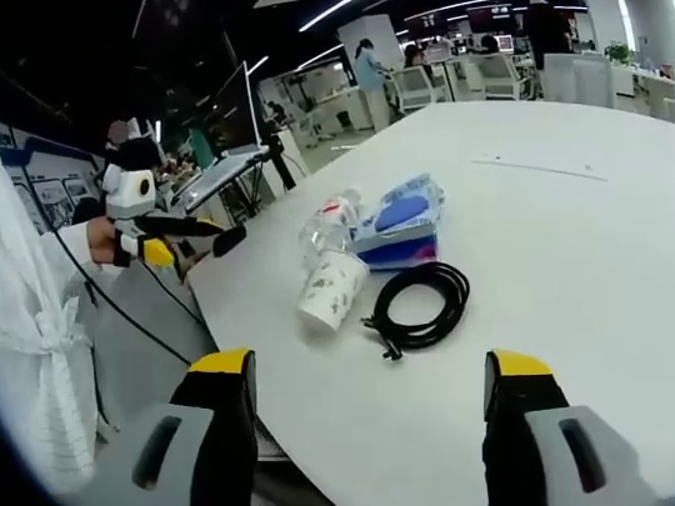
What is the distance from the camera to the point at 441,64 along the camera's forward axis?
2638 mm

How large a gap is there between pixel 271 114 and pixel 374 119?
2.486 m

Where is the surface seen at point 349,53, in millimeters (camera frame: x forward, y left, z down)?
(4294, -133, -4085)

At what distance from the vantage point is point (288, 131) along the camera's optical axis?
2051mm

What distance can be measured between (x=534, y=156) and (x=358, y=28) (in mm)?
5606

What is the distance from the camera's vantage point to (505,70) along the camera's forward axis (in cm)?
169.7

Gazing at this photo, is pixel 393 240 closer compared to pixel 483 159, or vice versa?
pixel 393 240

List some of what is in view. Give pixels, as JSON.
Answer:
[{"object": "white sleeve", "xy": [66, 248]}]

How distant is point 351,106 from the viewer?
4.063 metres

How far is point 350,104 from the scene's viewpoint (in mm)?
4070

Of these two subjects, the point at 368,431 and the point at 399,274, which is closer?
the point at 368,431

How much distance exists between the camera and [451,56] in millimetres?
2465

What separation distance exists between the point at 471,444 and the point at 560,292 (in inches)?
6.92

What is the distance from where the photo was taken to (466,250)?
30.8 cm

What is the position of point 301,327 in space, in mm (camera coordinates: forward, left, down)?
(323, 46, 94)

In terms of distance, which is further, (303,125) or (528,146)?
(303,125)

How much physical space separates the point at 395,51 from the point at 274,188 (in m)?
4.448

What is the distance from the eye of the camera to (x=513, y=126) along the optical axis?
0.543 meters
